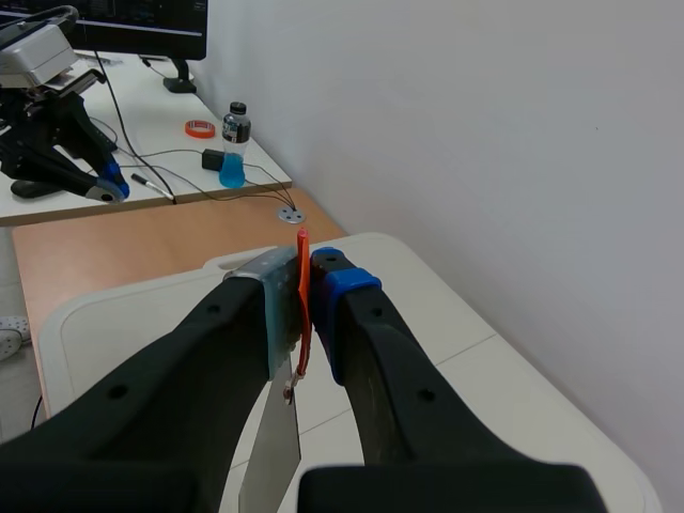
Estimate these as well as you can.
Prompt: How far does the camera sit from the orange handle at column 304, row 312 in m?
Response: approx. 0.121 meters

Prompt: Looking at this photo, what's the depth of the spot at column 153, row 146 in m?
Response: approx. 1.177 meters

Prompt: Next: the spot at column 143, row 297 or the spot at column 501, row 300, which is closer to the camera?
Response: the spot at column 143, row 297

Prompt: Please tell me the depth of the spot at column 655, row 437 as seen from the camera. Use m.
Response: approx. 0.595 meters

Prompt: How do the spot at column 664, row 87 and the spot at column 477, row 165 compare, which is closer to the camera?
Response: the spot at column 664, row 87

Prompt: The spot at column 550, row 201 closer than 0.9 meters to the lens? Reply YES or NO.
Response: YES

